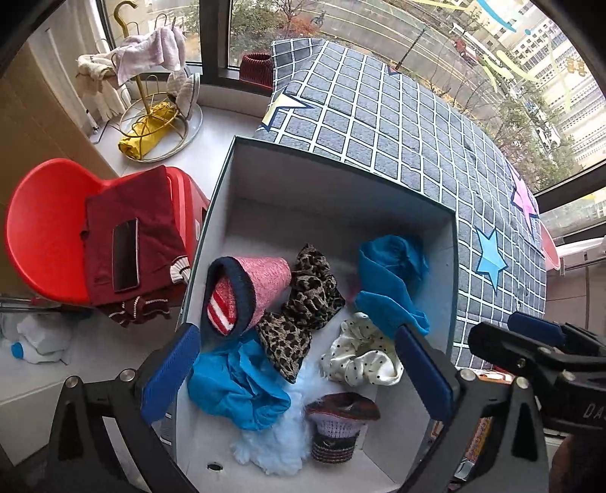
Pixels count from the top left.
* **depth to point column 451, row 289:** 171 millimeters
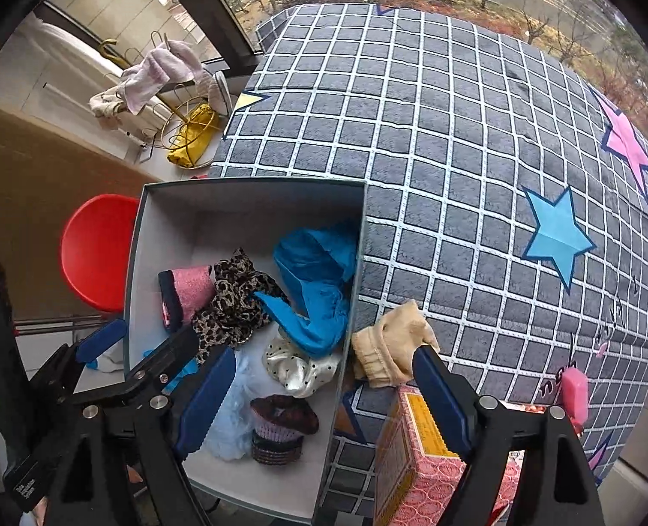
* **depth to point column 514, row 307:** 225 millimeters
